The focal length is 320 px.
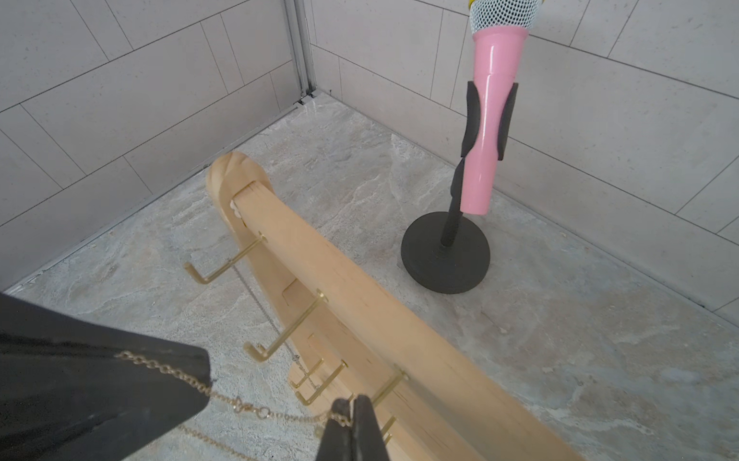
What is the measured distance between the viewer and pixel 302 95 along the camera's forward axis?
2.361 ft

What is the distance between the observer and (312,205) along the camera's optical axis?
50.7 cm

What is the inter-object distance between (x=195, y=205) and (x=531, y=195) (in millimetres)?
525

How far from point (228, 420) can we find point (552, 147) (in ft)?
1.619

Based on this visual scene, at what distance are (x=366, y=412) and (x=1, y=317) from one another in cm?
8.9

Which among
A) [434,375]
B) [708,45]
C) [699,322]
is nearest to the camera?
[434,375]

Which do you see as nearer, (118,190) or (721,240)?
(721,240)

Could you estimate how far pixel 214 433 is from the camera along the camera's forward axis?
33.6cm

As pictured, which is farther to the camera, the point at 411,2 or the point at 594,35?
the point at 411,2

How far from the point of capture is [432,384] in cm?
10.3

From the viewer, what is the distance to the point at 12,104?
396 mm

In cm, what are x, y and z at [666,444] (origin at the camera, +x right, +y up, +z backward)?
(28.0, -18.8, -32.7)

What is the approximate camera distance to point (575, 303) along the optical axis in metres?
0.405

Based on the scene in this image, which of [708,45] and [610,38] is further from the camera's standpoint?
[610,38]

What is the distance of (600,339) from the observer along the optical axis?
0.380m

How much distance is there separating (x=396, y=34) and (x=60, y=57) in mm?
470

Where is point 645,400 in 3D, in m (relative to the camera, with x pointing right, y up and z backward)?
(0.277, -0.160, -0.347)

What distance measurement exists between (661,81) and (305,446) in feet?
1.573

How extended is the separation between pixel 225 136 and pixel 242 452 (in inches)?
21.01

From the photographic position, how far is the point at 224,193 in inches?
5.45

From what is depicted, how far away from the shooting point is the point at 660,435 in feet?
1.086

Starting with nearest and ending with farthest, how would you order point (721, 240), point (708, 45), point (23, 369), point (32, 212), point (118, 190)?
point (23, 369), point (708, 45), point (721, 240), point (32, 212), point (118, 190)

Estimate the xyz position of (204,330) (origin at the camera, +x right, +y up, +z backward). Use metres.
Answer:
(-0.212, -0.118, -0.398)
